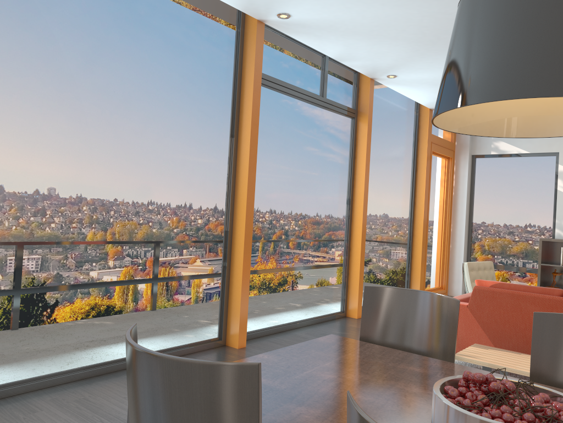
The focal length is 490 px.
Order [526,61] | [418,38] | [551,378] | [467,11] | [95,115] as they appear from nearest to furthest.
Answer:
[526,61] < [467,11] < [551,378] < [95,115] < [418,38]

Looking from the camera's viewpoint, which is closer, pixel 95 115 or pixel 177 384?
pixel 177 384

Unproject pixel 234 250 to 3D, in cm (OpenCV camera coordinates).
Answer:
(-45, 42, 472)

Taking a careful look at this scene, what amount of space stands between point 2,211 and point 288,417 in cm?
259

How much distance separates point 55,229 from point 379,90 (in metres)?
4.99

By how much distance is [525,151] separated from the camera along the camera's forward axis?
830 centimetres

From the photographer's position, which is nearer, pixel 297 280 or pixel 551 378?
pixel 551 378

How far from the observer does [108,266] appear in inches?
148

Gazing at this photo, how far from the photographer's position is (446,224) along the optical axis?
28.8 ft

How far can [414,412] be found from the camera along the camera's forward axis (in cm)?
151

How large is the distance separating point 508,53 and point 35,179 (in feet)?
10.1

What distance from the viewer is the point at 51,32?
3.36 m

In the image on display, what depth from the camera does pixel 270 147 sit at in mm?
5187

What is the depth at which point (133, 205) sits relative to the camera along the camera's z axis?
391 centimetres

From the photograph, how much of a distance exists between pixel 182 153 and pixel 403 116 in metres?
4.45

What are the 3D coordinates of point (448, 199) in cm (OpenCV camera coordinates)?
(301, -15, 878)

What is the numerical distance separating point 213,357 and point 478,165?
6516 mm

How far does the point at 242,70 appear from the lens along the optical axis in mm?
4771

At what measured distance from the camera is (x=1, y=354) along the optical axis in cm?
318

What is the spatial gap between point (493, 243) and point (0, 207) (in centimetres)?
783

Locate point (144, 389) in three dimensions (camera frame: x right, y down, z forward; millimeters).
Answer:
(-321, 426, 1140)

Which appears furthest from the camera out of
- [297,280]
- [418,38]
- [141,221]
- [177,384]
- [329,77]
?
[329,77]

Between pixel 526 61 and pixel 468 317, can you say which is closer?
pixel 526 61
